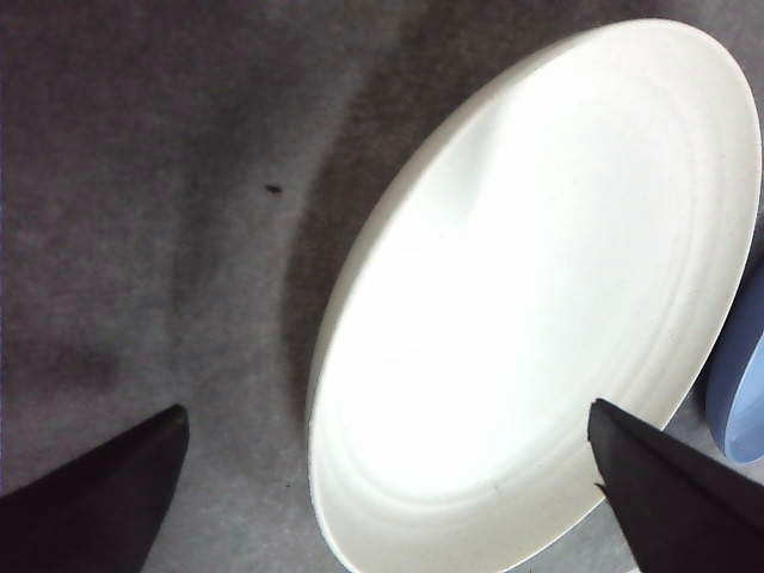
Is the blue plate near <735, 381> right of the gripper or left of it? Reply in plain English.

Compared with the jaws, the blue plate near <735, 381> is off to the right.

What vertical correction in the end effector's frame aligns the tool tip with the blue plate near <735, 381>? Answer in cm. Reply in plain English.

In the gripper's frame, the vertical correction needed to align with the blue plate near <735, 381> is 8.1cm down.

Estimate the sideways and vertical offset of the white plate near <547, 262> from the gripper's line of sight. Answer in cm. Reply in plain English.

Depth aside, aligning with the white plate near <547, 262> needs a move of 5.6cm to the right and 1.0cm up.

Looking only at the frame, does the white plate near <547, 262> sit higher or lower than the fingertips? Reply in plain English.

In the frame, the white plate near <547, 262> appears higher than the fingertips.

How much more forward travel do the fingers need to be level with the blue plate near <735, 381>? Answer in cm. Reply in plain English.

The blue plate near <735, 381> lies ahead of the gripper tips, along the gripper axis, by 15.4cm.

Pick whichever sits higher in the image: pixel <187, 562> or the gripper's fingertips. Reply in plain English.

In the image, the gripper's fingertips appear higher than pixel <187, 562>.

